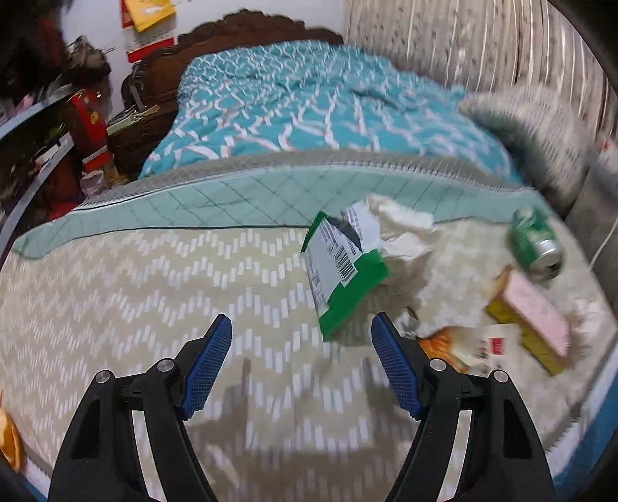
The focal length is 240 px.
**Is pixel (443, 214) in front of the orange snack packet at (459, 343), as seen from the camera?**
No.

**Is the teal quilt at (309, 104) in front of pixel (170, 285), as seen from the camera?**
No.

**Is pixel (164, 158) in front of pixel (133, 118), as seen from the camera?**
Yes.

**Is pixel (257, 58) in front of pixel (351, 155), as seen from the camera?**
No.

